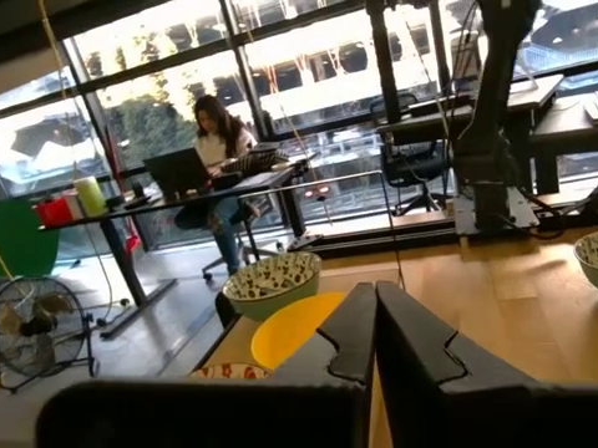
relative depth the person at (x=222, y=142) wrt the point at (x=577, y=271) (metres): 2.13
the point at (x=285, y=301) or the point at (x=370, y=132) in front: point at (x=285, y=301)
the point at (x=492, y=100) vs the point at (x=390, y=107) nearer camera: point at (x=492, y=100)
sensor-to-point at (x=170, y=167) distance (metres): 2.29
the point at (x=1, y=228) z distance from camera (metres): 3.32
true distance the person at (x=222, y=142) to the point at (x=170, y=167) (metres): 0.45
